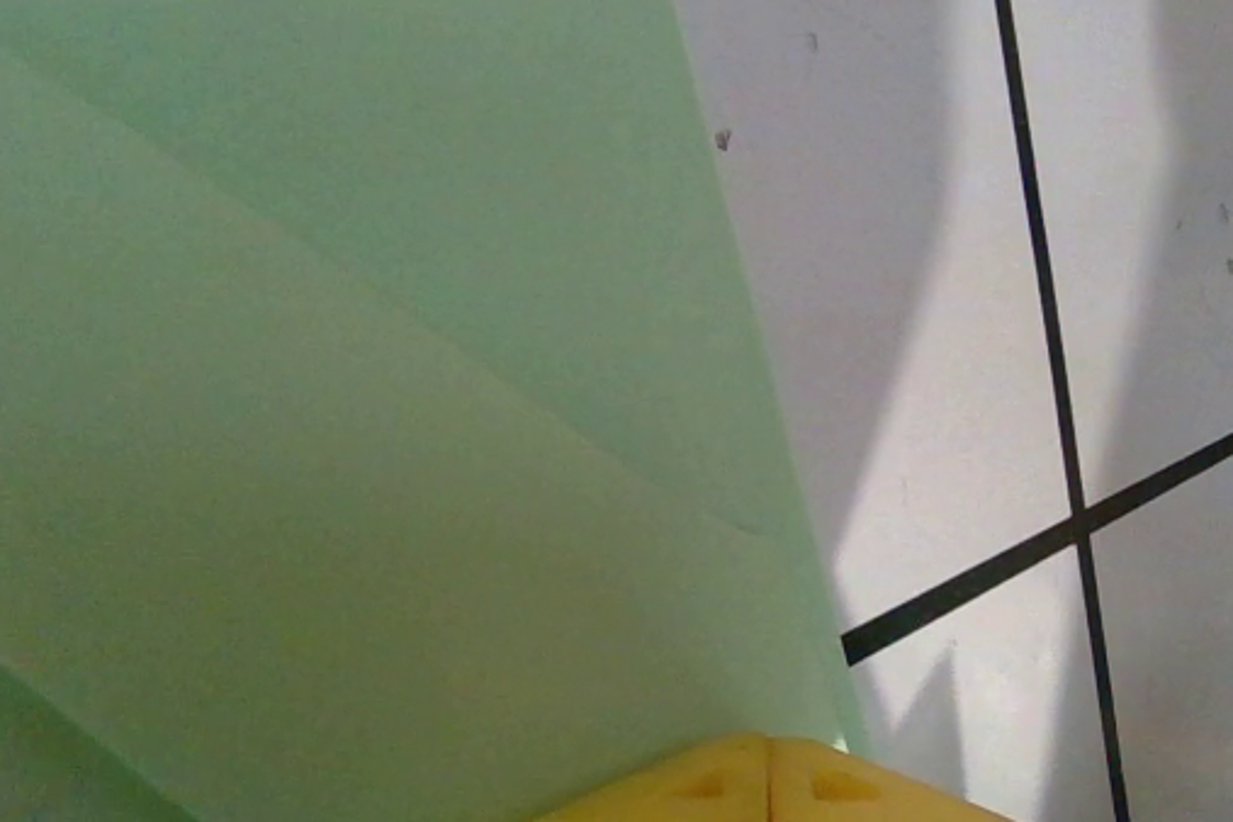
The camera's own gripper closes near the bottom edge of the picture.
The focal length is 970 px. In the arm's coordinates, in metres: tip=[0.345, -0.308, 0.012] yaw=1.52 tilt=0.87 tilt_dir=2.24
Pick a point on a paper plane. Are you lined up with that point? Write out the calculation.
Paper plane: pixel (331, 482)
Spot straight below the gripper: (731, 780)
Error right in the picture ≈ -0.040 m
Error up in the picture ≈ 0.030 m
Picture right, in the arm's axes = (cos(yaw), sin(yaw)) = (cos(1.52), sin(1.52)) = (0.051, 0.999)
Picture up, in the arm's axes = (-sin(yaw), cos(yaw)) = (-0.999, 0.051)
Move = error right * picture right + error up * picture up = -0.040 * (0.051, 0.999) + 0.030 * (-0.999, 0.051) = (-0.032, -0.038) m
Target = tip + move = (0.345, -0.308) + (-0.032, -0.038) = (0.313, -0.346) m
Length of the move = sqrt((-0.032)^2 + (-0.038)^2) = 0.050 m
Lined up (within 0.02 m)? 0.050 >= 0.02, so no
